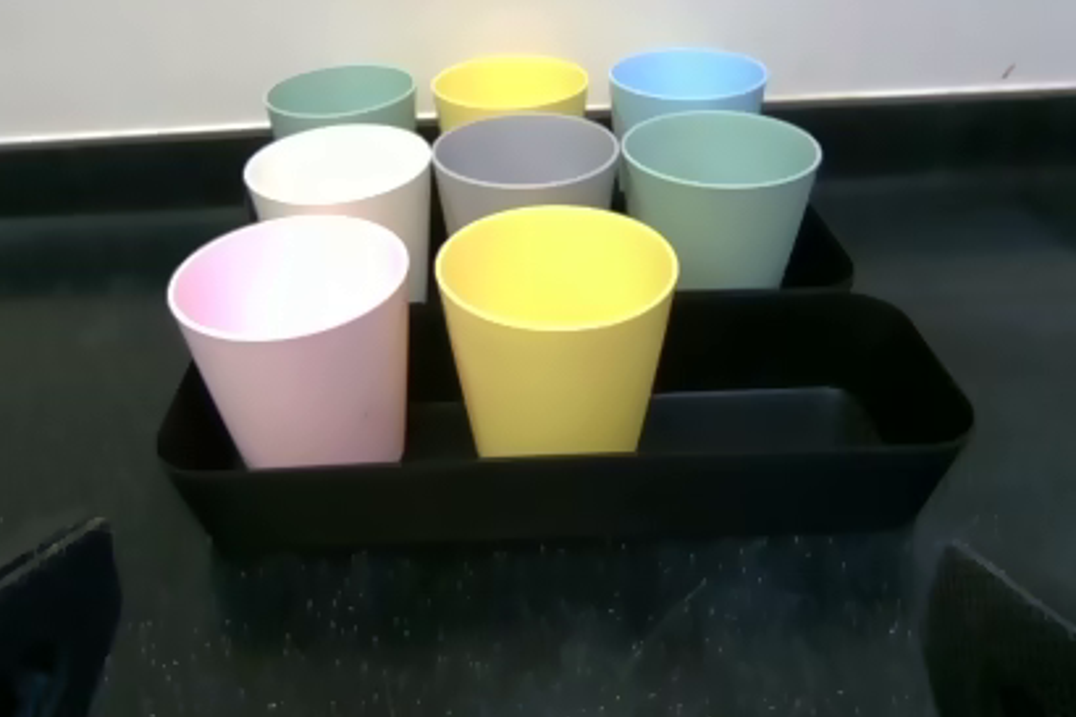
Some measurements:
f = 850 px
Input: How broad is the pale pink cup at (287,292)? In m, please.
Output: 0.067 m
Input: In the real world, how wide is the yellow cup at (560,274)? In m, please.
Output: 0.064 m
